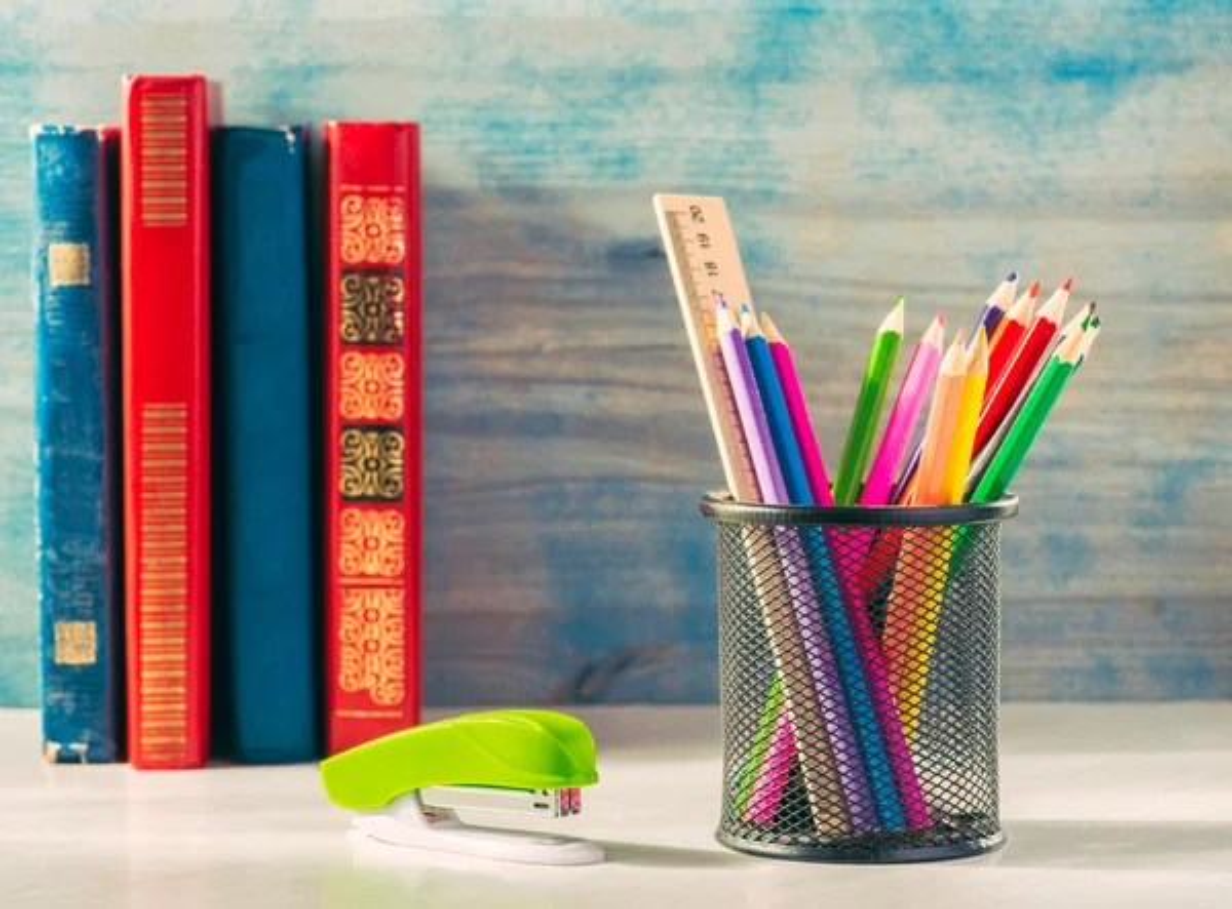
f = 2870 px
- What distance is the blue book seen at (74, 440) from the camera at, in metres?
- Roughly 1.058 metres
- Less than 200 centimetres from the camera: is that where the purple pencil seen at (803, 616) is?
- Yes
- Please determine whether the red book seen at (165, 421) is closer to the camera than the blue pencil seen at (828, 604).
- No
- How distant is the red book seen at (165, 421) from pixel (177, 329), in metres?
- Roughly 0.034 metres
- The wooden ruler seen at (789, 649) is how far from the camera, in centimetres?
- Roughly 91.0 centimetres
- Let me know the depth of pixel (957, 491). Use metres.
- Roughly 0.912 metres
